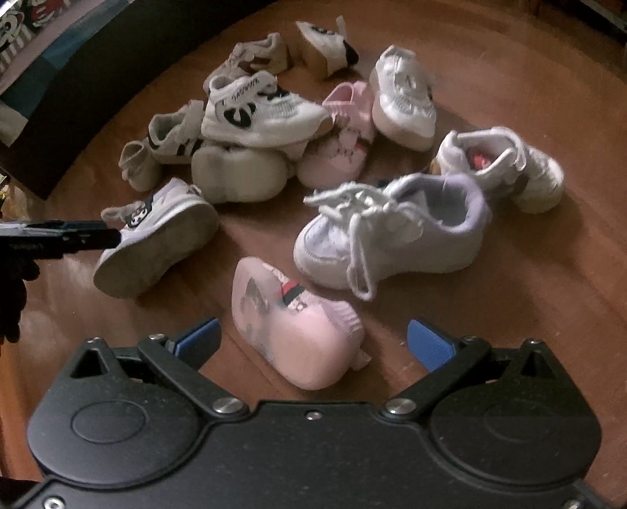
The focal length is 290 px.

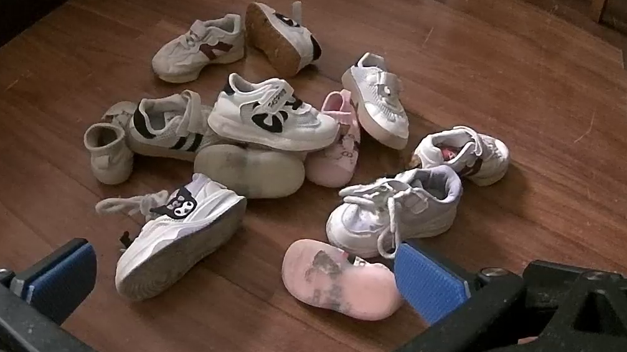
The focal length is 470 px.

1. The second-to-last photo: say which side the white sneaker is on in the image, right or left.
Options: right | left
right
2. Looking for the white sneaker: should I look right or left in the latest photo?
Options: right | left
left
